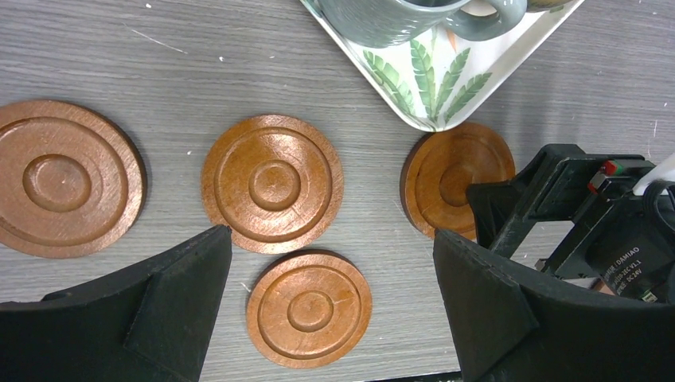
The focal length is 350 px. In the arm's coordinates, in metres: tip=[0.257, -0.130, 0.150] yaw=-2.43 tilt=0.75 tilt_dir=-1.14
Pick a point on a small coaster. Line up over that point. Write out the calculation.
Small coaster: at (310, 300)
Going straight down, the gripper lands at: (294, 190)
Error right in the image ~ 0.012 m
Error up in the image ~ -0.098 m
Image right, in the arm's axes = (cos(yaw), sin(yaw)) = (cos(-2.43), sin(-2.43)) = (-0.757, -0.653)
Image up, in the arm's axes = (-sin(yaw), cos(yaw)) = (0.653, -0.757)
Move = error right * image right + error up * image up = 0.012 * (-0.757, -0.653) + (-0.098) * (0.653, -0.757) = (-0.073, 0.066) m
New position = tip + move = (0.257, -0.130) + (-0.073, 0.066) = (0.184, -0.064) m
Length of the move = sqrt((-0.073)**2 + 0.066**2) = 0.098 m
Lined up already (within 0.02 m)? 0.098 >= 0.02, so no
